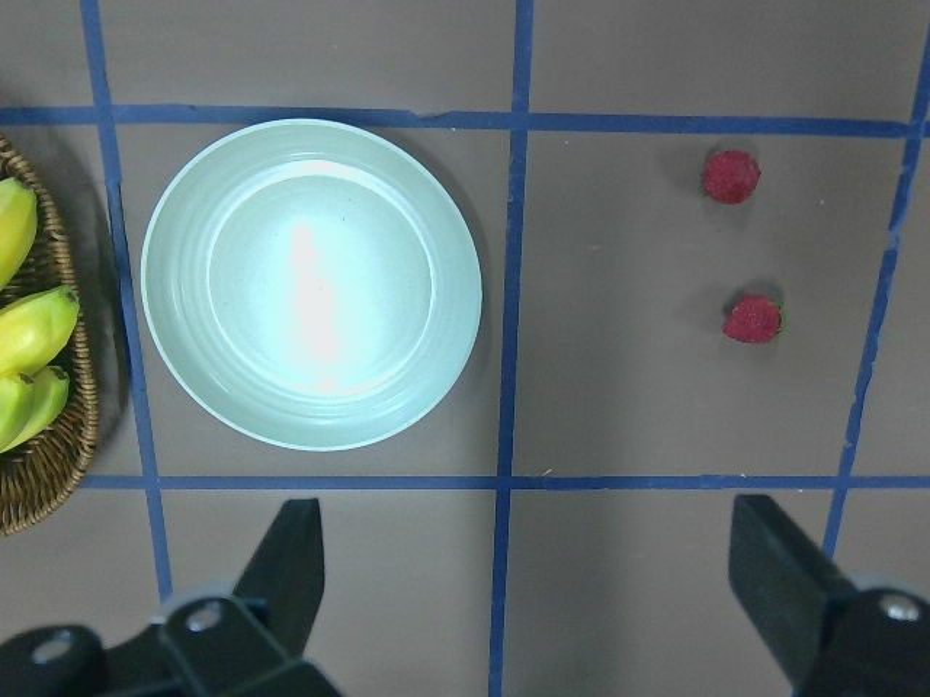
Which horizontal direction in the frame leads the plate at 311,275 to the strawberry at 753,323? Answer: right
If the camera-carrying gripper advances 10 centimetres, do the fingertips travel past the point even with the plate at 311,275? Answer: no
